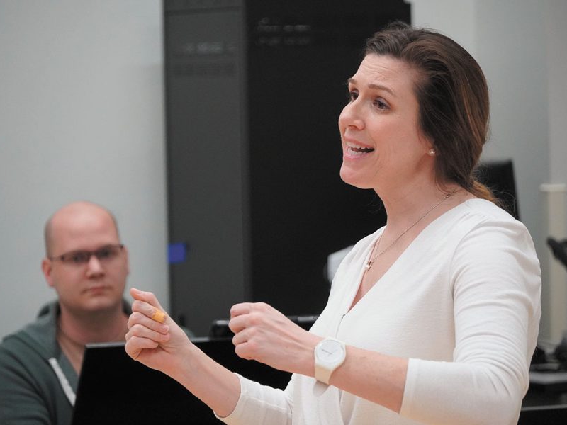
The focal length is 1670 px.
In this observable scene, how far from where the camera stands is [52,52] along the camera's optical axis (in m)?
7.56

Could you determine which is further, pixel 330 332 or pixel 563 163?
pixel 563 163

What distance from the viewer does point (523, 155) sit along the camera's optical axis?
7921mm

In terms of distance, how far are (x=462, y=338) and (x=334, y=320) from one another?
1.84ft

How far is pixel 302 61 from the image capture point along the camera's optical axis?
7.08m

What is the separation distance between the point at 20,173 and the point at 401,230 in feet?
16.1

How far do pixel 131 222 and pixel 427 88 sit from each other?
5.03 meters

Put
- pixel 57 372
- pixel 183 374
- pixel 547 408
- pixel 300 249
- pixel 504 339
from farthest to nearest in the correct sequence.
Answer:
1. pixel 300 249
2. pixel 57 372
3. pixel 547 408
4. pixel 183 374
5. pixel 504 339

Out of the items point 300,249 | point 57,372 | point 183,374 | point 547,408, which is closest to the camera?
point 183,374

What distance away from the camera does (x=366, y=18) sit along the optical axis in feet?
23.6

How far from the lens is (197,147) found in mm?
7095

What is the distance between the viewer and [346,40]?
7.16 metres

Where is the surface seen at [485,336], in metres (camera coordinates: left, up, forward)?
(-0.26, -0.16, 2.13)

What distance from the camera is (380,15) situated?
723cm

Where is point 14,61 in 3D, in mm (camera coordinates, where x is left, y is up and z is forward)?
(1206, 675, 7493)

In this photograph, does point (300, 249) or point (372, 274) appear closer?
point (372, 274)

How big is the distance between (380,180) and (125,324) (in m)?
2.51

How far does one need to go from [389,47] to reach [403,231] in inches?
12.1

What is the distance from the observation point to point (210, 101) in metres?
7.03

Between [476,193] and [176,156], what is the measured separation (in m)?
4.48

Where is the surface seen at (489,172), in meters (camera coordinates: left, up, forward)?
(-0.72, 0.14, 5.82)

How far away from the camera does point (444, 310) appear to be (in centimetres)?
238

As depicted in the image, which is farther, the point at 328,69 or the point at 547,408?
the point at 328,69
